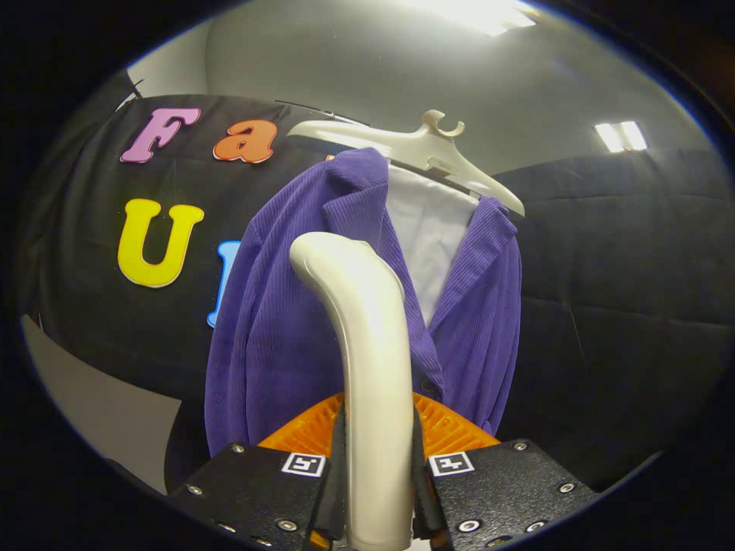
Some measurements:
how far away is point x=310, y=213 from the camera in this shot Approx. 217 millimetres.
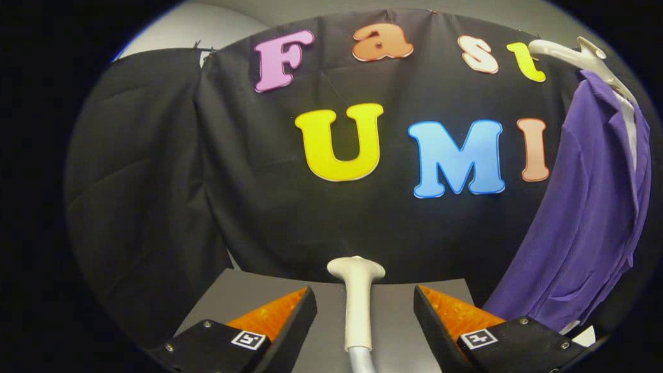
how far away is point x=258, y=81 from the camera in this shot Approx. 700 millimetres.
